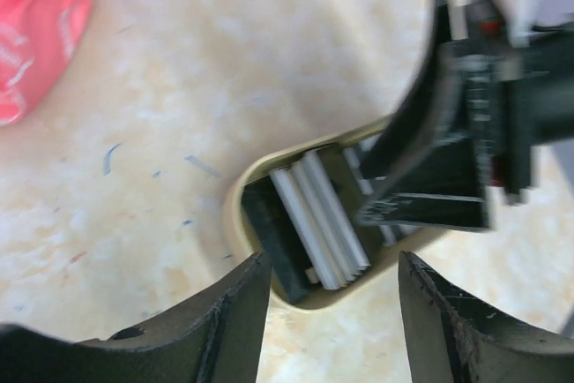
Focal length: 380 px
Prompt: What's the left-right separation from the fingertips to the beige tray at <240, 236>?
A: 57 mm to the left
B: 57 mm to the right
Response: A

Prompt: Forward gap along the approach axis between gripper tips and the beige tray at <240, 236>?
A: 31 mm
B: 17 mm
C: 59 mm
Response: C

